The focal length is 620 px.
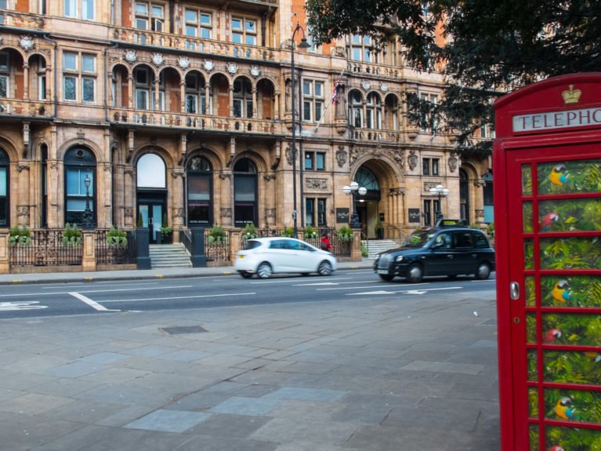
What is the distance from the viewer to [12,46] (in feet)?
101

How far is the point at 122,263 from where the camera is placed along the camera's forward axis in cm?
2923

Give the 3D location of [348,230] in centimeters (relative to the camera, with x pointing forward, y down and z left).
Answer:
(3578, 27, -274)

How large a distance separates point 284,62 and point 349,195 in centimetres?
942

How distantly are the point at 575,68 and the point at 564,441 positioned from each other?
22.1 feet

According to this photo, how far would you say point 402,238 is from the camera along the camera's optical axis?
140 feet

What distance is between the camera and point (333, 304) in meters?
14.7

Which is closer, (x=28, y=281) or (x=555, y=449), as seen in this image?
(x=555, y=449)

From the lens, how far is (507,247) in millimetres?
4251

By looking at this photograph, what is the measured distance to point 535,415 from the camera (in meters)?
4.22

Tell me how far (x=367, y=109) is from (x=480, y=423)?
1490 inches

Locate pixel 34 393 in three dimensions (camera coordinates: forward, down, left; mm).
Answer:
(6954, 1892, 3006)

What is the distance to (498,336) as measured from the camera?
170 inches

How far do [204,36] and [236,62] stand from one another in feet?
9.10

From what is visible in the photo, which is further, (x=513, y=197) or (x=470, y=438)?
(x=470, y=438)

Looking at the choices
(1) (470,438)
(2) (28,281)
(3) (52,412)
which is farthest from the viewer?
(2) (28,281)

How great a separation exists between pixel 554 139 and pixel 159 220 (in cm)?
3371

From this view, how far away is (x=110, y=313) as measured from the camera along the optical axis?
13.4m

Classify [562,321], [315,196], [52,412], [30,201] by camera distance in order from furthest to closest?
[315,196] → [30,201] → [52,412] → [562,321]

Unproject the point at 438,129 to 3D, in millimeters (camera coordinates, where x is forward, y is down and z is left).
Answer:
(14087, -2157, -3109)

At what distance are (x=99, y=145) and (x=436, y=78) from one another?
24.2 meters

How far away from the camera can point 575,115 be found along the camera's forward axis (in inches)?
162
